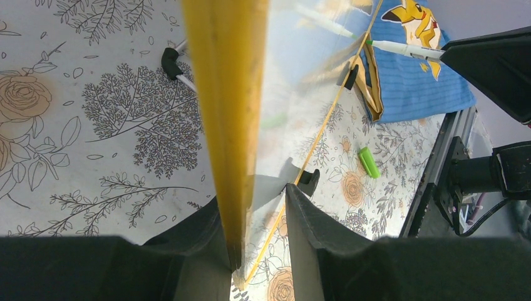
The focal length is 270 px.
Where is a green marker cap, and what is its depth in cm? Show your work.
Pixel: (366, 156)
Endpoints: (362, 149), (375, 178)
Span in the image = √((375 - 362)² + (178 - 149)²) = 32 px
Physical span ≈ 4.1 cm
Depth = focal length × physical span / span in the image = 270 × 4.1 / 32 = 34.6 cm
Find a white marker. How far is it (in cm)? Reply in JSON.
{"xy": [415, 51], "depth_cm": 22.9}
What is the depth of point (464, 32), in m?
0.621
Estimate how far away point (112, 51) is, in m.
0.189
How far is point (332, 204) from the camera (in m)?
0.296
